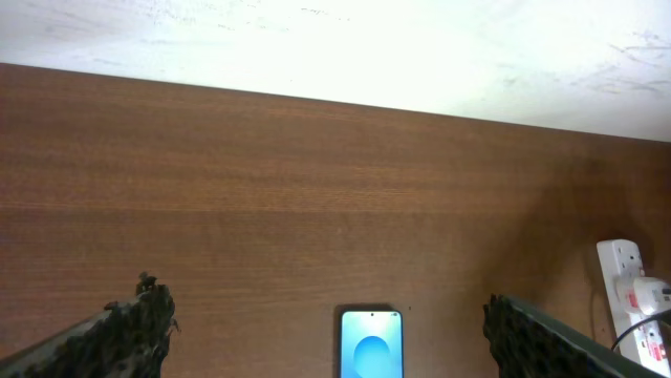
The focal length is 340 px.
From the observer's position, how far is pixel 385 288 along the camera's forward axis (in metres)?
0.412

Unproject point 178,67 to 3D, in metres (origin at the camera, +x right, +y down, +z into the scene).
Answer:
(-0.172, -0.133, 0.371)

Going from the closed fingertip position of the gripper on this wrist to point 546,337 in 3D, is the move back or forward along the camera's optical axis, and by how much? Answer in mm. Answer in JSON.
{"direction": "back", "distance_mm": 22}

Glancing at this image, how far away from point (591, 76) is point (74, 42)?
1.926ft

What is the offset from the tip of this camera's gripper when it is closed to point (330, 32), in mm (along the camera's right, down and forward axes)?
(-4, -187, 234)

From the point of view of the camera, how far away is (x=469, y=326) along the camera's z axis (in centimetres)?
43.3

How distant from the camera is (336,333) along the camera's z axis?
1.243 ft

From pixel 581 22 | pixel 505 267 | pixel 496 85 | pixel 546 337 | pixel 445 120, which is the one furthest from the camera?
pixel 445 120

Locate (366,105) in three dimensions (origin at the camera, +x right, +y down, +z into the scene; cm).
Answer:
(4.2, -11.7, 47.3)

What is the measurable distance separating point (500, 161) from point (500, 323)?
489 millimetres

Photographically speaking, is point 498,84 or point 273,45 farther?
point 498,84

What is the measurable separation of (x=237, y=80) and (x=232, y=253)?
0.199 meters

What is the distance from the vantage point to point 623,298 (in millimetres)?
484

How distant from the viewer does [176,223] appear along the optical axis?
35.9 centimetres

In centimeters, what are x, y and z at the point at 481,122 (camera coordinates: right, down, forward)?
(22.9, -10.6, 53.4)

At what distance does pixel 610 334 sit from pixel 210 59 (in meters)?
0.662

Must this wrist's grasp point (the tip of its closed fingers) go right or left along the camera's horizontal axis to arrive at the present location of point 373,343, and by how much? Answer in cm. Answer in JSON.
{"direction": "right", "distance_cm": 4.3}

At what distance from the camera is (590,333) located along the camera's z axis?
19.30 inches

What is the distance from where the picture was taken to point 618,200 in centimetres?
58.7

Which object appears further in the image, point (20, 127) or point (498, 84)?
point (498, 84)

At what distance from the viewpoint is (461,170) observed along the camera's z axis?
496mm

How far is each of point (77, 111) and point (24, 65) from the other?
0.229ft

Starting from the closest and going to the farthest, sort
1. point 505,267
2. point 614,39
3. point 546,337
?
point 546,337 < point 614,39 < point 505,267

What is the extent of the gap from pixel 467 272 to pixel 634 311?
0.250m

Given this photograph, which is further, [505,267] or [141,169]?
[505,267]

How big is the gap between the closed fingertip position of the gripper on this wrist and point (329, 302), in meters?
0.306

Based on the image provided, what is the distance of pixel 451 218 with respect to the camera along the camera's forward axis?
46.7cm
